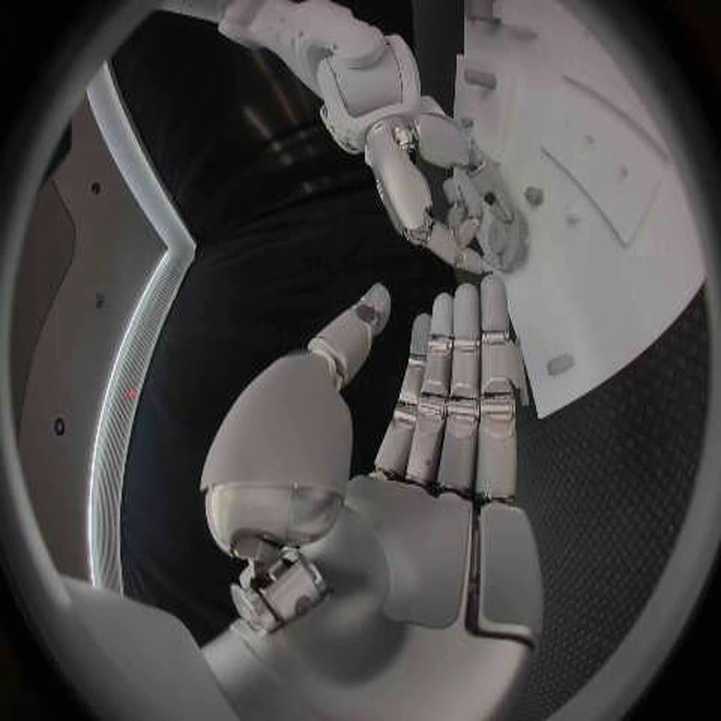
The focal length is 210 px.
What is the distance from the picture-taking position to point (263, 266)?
1033mm

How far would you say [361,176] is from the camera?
3.731 ft

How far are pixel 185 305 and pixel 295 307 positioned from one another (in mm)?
926

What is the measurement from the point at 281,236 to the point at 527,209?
129.6 cm

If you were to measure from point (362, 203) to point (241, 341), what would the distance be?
0.964 meters

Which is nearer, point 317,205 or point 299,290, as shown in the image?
point 299,290

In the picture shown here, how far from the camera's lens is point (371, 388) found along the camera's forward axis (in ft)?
2.077

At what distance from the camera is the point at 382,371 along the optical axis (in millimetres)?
649

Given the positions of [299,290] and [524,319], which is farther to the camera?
[299,290]

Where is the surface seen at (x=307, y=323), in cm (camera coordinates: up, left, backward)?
(12.5, 23.3, -81.6)

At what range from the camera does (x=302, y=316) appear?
0.834 m

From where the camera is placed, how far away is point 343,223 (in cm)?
107.8

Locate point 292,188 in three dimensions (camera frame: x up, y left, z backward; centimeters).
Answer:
(93.9, 48.6, -114.7)

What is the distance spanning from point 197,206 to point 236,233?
362 millimetres

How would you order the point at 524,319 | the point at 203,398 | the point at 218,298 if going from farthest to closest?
the point at 218,298, the point at 203,398, the point at 524,319

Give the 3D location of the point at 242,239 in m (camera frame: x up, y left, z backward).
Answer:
(0.706, 0.875, -1.223)

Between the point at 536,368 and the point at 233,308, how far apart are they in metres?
1.181

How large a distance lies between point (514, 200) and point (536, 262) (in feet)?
0.228

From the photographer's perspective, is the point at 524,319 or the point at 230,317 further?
the point at 230,317

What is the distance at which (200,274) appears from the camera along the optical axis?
3.810ft

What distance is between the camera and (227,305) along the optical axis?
954mm

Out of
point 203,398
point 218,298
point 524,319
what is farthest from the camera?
point 218,298

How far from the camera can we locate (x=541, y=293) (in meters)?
0.164
